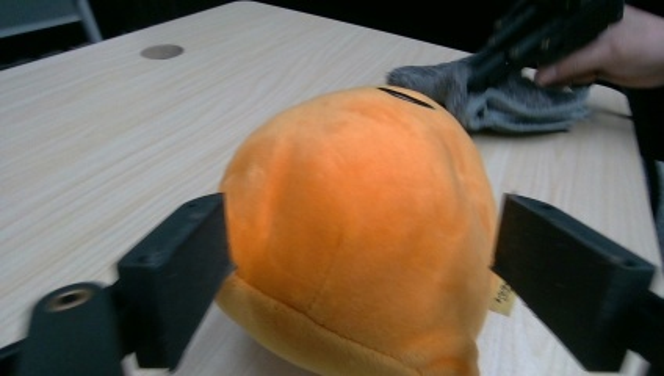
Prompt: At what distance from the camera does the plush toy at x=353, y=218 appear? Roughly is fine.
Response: 10 cm

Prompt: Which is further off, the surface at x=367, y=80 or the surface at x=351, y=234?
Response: the surface at x=367, y=80

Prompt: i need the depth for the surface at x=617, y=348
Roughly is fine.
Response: 7 cm

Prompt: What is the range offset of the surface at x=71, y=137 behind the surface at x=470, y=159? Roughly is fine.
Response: 15 cm

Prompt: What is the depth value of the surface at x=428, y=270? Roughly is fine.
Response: 10 cm

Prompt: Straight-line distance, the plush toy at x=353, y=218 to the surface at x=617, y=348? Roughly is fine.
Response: 7 cm

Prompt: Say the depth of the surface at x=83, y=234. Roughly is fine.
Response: 21 cm

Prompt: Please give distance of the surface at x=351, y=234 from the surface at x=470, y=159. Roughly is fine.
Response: 6 cm

